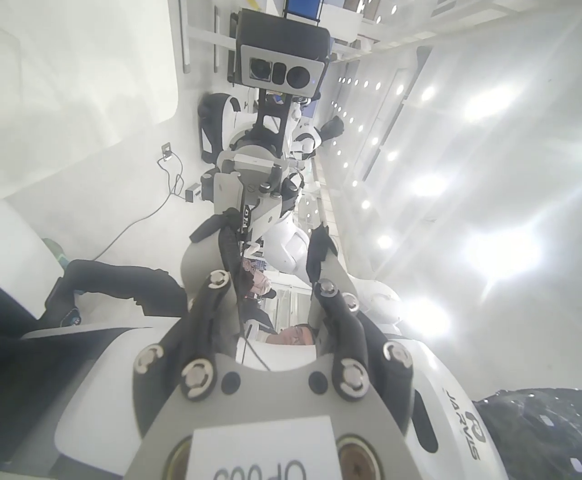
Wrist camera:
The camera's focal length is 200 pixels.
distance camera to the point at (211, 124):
1.88 m
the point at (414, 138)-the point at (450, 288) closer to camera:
the point at (450, 288)
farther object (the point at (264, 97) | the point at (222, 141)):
the point at (222, 141)
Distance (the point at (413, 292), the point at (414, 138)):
3.52 m
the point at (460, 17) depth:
3.73 m
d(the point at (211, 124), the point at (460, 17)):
5.30 m
